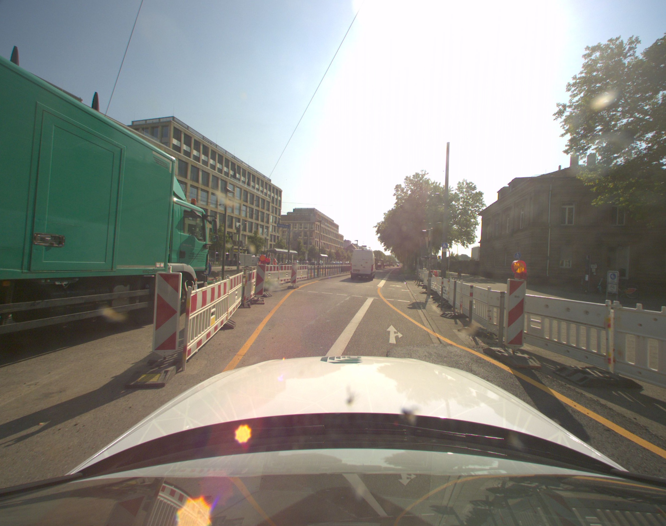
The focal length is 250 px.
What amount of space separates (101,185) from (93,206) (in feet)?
1.15

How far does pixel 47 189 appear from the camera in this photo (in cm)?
328

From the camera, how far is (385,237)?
43.7m

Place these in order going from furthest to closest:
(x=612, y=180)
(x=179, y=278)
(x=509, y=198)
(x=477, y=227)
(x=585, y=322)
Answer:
(x=477, y=227) → (x=509, y=198) → (x=612, y=180) → (x=585, y=322) → (x=179, y=278)

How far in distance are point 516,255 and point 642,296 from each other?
27.4ft

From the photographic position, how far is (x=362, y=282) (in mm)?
18986

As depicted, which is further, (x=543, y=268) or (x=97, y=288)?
(x=543, y=268)

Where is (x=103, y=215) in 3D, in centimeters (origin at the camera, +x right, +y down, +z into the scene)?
(-378, -73, 402)

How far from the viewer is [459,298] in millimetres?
8069

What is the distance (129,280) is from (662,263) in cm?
3492

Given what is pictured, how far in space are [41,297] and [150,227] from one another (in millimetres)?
1870

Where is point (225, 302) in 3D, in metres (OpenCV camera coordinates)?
(-2.29, 0.83, 5.09)

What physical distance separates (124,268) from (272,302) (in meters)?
4.42

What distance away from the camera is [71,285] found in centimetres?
395

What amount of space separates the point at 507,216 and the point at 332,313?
31.0 meters

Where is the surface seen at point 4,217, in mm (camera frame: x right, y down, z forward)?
(-3874, -510, 2896)

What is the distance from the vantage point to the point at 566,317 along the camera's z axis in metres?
4.08

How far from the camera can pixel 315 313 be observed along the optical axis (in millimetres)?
7051

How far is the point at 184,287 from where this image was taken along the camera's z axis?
11.5 ft

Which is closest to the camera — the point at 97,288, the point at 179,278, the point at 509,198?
the point at 179,278

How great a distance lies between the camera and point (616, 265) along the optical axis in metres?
22.7

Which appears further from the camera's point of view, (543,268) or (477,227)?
(477,227)

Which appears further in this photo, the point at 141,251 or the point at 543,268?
the point at 543,268
